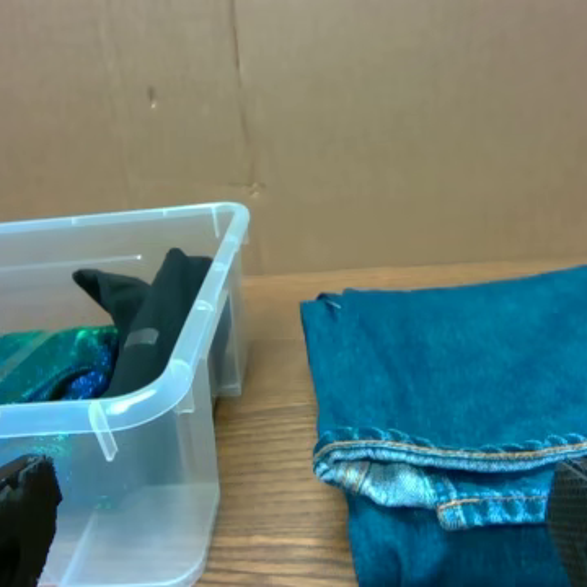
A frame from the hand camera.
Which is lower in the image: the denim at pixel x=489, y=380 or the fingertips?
the fingertips
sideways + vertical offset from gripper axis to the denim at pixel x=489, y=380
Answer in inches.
right 4.7, then down 4.7
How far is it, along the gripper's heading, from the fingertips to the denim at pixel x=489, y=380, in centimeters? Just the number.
21.2
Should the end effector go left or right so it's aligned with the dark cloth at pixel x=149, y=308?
left
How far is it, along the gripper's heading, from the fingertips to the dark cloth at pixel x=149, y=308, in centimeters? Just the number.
25.2
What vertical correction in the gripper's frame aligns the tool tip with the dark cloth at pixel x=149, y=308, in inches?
down 3.6
